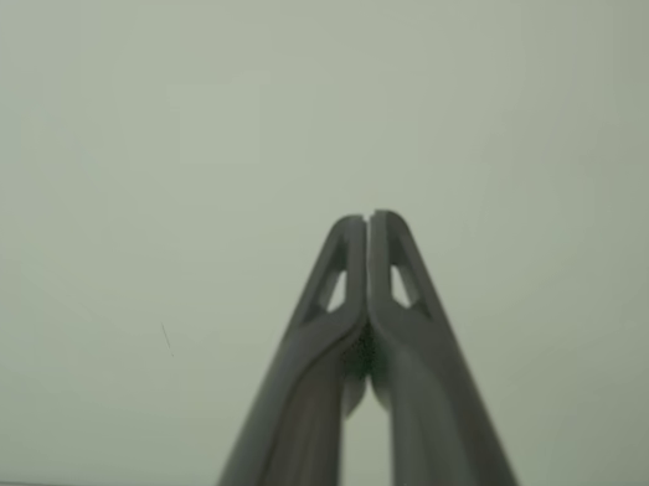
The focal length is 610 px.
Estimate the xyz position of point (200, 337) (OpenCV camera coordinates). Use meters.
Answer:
(-0.173, 0.134, 0.864)

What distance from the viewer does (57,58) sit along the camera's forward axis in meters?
0.689

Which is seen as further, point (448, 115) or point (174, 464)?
point (174, 464)

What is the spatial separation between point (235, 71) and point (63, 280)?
1.213ft

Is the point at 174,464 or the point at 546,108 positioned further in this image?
the point at 174,464

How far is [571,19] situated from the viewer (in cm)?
65.8

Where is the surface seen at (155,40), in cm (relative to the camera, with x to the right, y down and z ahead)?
(-18.1, -22.0, 67.6)

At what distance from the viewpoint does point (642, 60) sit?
2.216 ft

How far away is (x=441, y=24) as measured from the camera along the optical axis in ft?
2.171

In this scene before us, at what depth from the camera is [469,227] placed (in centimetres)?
77.5

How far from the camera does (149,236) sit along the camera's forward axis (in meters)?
0.792

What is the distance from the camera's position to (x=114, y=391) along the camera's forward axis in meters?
0.911

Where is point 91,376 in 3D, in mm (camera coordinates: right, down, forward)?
(-339, 195, 897)

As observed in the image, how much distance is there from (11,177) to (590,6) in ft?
2.277

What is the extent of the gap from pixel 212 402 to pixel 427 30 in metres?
0.602

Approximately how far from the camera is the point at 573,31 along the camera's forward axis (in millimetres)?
663

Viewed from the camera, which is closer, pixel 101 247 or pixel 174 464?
pixel 101 247

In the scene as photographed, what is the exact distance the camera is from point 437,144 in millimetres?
725

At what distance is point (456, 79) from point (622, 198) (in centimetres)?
23.9

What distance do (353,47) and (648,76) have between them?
0.334 meters

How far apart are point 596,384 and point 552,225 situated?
0.228 m
